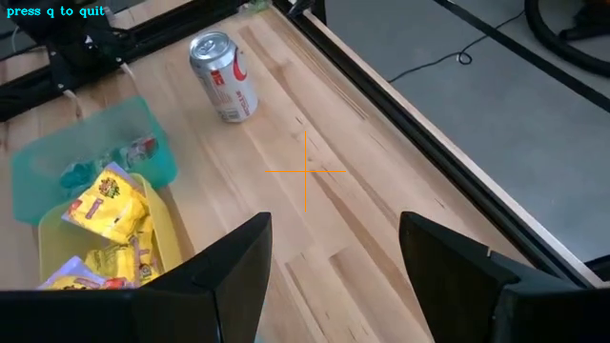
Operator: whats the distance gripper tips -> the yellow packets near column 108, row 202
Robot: about 34.5 centimeters
